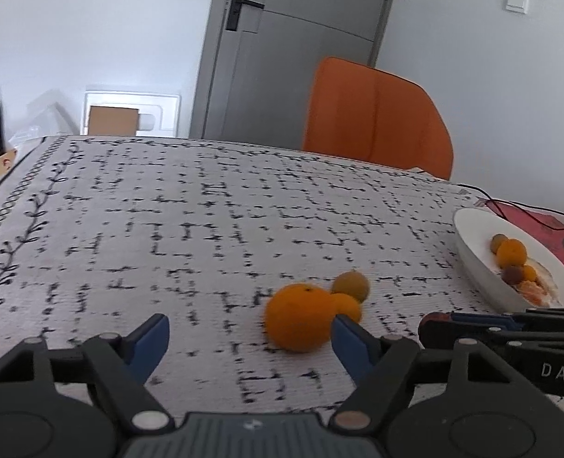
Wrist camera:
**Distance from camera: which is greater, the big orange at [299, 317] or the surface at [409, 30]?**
the surface at [409, 30]

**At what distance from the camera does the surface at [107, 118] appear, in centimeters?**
138.7 centimeters

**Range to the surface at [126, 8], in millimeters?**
1190 millimeters

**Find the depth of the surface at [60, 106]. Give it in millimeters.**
1325 millimeters

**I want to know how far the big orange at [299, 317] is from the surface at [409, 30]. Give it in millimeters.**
1671 millimeters

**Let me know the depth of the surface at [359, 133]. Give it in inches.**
30.9 inches

